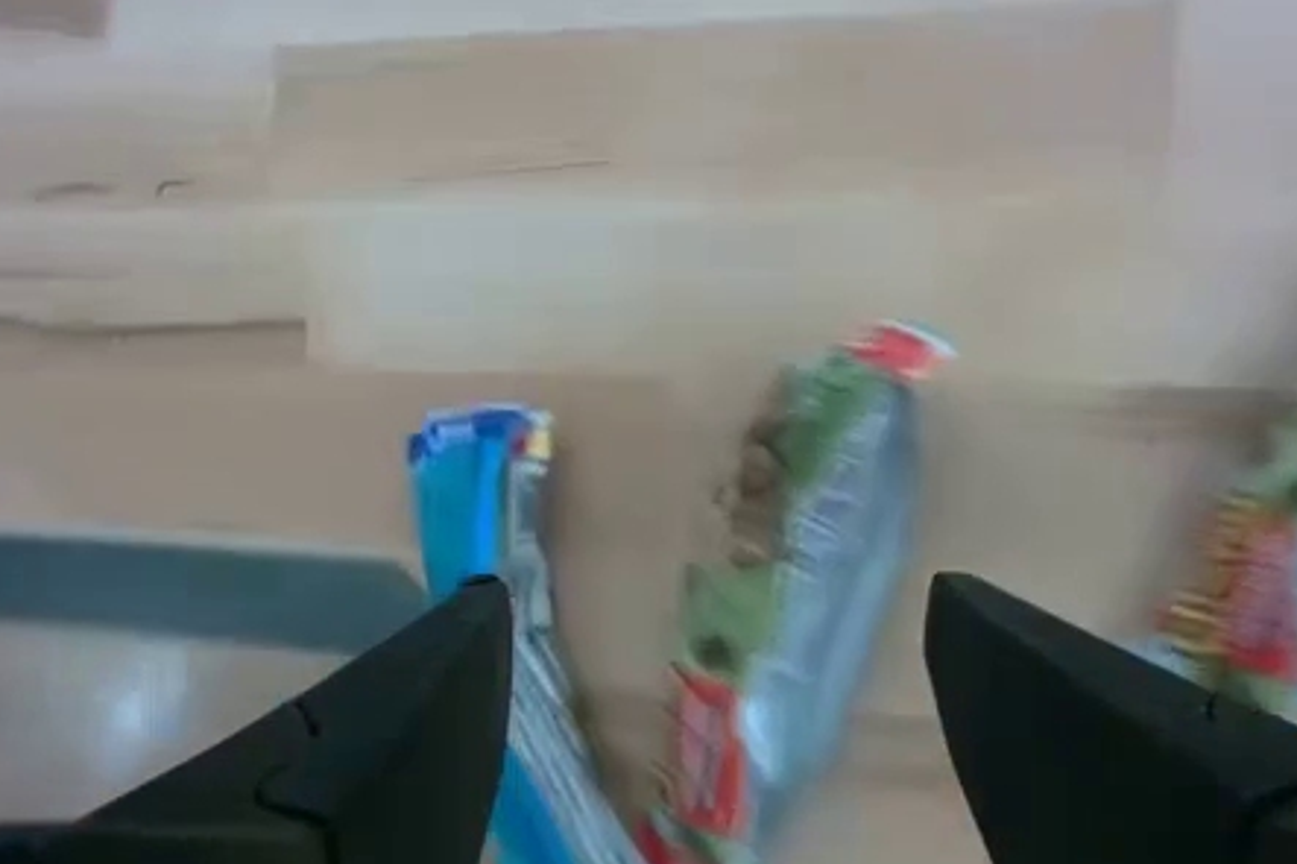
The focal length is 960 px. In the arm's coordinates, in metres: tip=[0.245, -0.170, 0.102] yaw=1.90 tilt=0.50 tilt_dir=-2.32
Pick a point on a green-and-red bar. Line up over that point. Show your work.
Green-and-red bar: pixel (786, 631)
Going straight down, the gripper lands at: (813, 583)
Offset right in the picture ≈ -0.005 m
Offset up in the picture ≈ -0.010 m
Picture right, in the arm's axes = (cos(yaw), sin(yaw)) = (cos(1.90), sin(1.90)) = (-0.323, 0.946)
Picture up, in the arm's axes = (-sin(yaw), cos(yaw)) = (-0.946, -0.323)
Move = offset right × picture right + offset up × picture up = -0.005 × (-0.323, 0.946) + (-0.010) × (-0.946, -0.323) = (0.011, -0.001) m
Goal = tip + move = (0.245, -0.170) + (0.011, -0.001) = (0.256, -0.171) m
Length of the move = √(0.011² + (-0.001)²) = 0.011 m
Lined up already (within 0.02 m)? 0.011 < 0.02, so yes
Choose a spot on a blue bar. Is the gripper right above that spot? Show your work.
Blue bar: pixel (548, 760)
Going straight down, the gripper lands at: (813, 583)
Offset right in the picture ≈ -0.055 m
Offset up in the picture ≈ -0.038 m
Picture right, in the arm's axes = (cos(yaw), sin(yaw)) = (cos(1.90), sin(1.90)) = (-0.323, 0.946)
Picture up, in the arm's axes = (-sin(yaw), cos(yaw)) = (-0.946, -0.323)
Move = offset right × picture right + offset up × picture up = -0.055 × (-0.323, 0.946) + (-0.038) × (-0.946, -0.323) = (0.054, -0.040) m
Goal = tip + move = (0.245, -0.170) + (0.054, -0.040) = (0.299, -0.210) m
Length of the move = √(0.054² + (-0.040)²) = 0.067 m
Lined up (within 0.02 m)? 0.067 ≥ 0.02, so no
